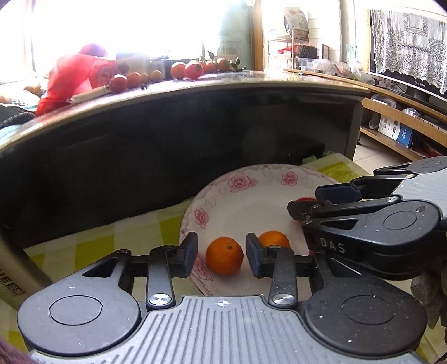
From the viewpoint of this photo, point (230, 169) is 10.3 in away.
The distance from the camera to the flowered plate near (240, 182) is 9.4 in.
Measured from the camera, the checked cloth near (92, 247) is 8.0 in away.
